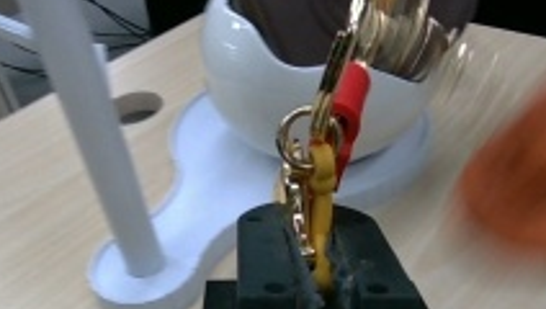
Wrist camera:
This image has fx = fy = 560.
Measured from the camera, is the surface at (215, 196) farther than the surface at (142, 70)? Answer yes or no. No.
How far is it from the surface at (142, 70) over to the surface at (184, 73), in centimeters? I'd say 3.9 cm.
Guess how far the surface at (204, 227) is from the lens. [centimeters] It's 29.4 cm away.
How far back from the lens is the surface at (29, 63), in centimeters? Its depth is about 205.6 cm.
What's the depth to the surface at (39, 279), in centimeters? It's 29.4 cm away.
